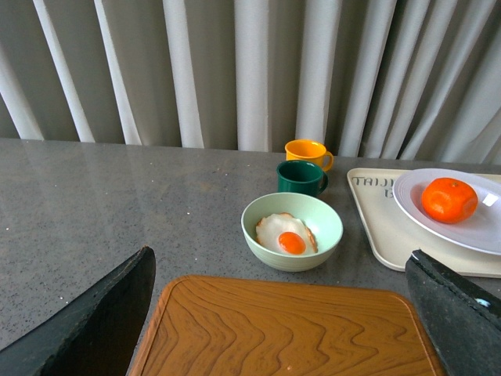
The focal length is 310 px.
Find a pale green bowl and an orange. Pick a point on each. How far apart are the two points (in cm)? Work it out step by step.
Pale green bowl: pixel (322, 219), depth ≈ 43.7 cm
Orange: pixel (449, 200), depth ≈ 45.6 cm
Gap across the image ≈ 19.4 cm
Depth gap = 45.6 − 43.7 = 1.9 cm
Total distance = √(gap across the image² + depth gap²) = √(19.4² + 1.9²) = 19.5 cm
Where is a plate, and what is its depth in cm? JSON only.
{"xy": [479, 233], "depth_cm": 46.9}
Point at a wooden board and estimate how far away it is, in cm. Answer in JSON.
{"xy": [214, 325], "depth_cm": 32.4}
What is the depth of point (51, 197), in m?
0.547
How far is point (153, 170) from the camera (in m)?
0.628
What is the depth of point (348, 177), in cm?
59.1
